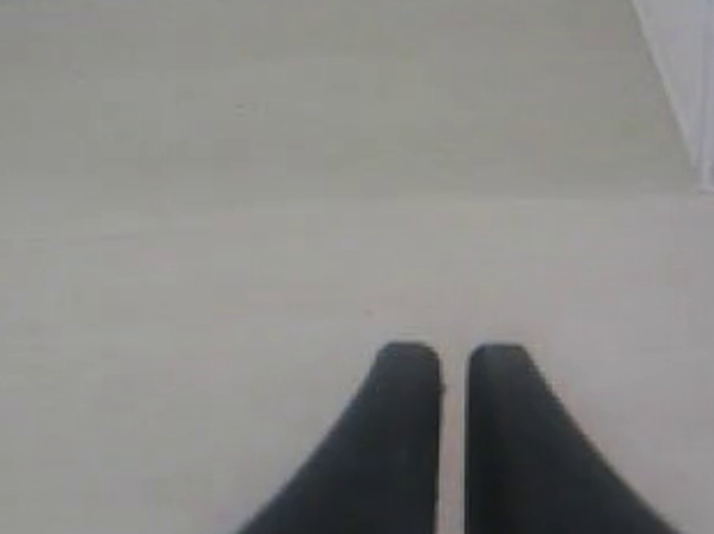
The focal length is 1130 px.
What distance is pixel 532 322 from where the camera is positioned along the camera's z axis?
419 millimetres

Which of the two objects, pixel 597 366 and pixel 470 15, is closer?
pixel 597 366

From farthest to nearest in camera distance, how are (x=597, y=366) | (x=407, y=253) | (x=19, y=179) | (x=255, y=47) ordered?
(x=255, y=47)
(x=19, y=179)
(x=407, y=253)
(x=597, y=366)

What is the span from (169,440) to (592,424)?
0.141 m

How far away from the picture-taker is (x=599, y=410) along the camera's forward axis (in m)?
0.382

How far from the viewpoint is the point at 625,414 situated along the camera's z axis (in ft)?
1.241

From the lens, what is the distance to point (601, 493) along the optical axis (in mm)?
86

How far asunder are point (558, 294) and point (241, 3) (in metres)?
0.323

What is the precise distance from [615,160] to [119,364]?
22.6cm

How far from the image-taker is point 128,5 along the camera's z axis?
0.681 meters

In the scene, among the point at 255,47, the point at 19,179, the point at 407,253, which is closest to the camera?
the point at 407,253

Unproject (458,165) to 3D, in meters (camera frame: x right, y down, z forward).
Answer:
(0.045, -0.045, 0.506)

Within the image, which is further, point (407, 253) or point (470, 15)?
point (470, 15)

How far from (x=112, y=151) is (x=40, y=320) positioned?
0.393ft

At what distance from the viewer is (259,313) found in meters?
0.442

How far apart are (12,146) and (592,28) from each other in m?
0.300

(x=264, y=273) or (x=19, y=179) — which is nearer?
(x=264, y=273)

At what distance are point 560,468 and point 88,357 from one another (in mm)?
362

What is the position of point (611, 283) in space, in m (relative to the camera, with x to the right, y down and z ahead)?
(0.097, 0.007, 0.431)

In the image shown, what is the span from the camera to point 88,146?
0.555m

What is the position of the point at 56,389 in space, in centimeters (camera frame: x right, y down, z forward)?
(-10.5, 4.2, 42.3)

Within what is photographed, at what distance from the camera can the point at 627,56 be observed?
565 millimetres

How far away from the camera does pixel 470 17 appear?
62.1 centimetres
